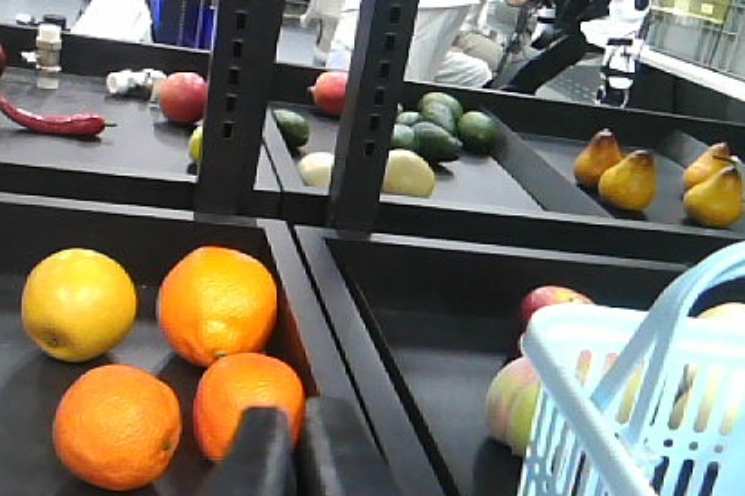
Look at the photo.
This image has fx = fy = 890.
Input: If the robot turns its camera a little to the right, does the lemon move toward the middle of the view? Return JSON.
Output: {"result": "no"}
Input: Would turning the camera right swing it away from or toward the lemon? Return JSON.
Output: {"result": "away from"}
